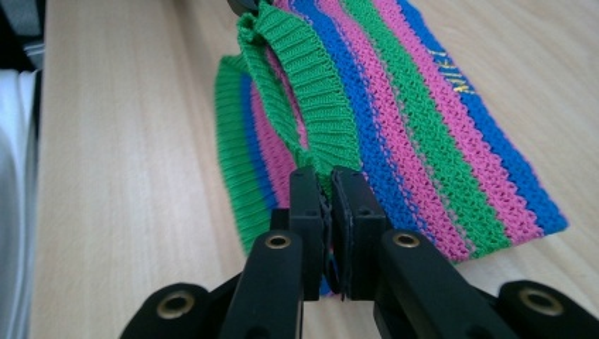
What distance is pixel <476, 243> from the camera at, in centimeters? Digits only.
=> 10.4
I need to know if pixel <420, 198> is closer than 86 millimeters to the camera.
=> No.
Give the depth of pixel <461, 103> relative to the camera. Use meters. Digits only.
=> 0.135
